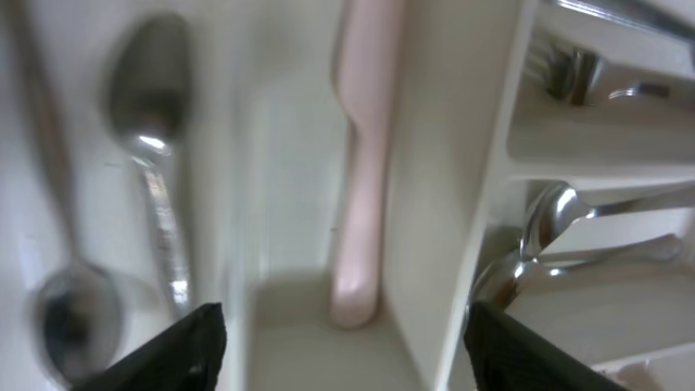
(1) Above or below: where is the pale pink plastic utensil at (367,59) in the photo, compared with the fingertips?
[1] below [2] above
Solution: 2
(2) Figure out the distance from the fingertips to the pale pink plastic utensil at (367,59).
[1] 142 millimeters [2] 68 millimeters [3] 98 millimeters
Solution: 3
